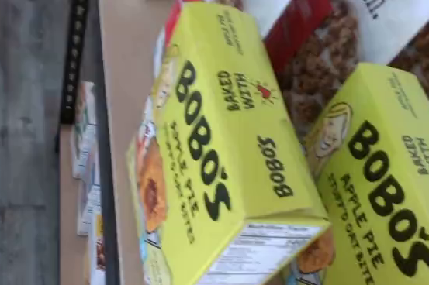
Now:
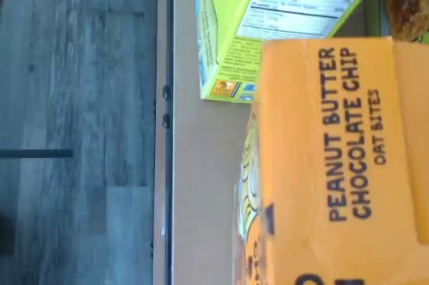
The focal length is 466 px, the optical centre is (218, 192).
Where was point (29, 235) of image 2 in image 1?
out of view
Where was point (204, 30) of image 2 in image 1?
[154, 274]
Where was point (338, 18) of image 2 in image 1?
[270, 274]
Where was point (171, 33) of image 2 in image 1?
[117, 270]
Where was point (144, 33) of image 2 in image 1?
[45, 225]
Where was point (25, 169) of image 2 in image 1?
out of view
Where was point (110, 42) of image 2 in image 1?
[9, 236]
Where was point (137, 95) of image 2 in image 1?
out of view
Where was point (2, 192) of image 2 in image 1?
out of view
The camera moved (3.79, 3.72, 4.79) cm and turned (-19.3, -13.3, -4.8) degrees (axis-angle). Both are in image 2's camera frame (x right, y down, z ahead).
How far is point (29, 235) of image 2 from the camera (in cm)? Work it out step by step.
Same point in image 1: out of view, so can't triangulate
Depth by eye ~ 94.0 cm
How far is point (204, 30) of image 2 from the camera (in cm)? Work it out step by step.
Same point in image 1: (154, 274)
Lens distortion: small
Without the rotation = (154, 274) rotated by (19.3, 13.3, 4.8) degrees = (264, 114)
Shift in y = 114 - 30 = 84 px
Pixels from centre = 114 - 192 = -78 px
Depth = (focal length * move down - pixels from centre * move ahead) / shift = (466 * 3.72 - (-78) * 4.79) / 84 = (1733.52 - (-373.62)) / 84 = 2107.14 / 84 = 25.1 cm
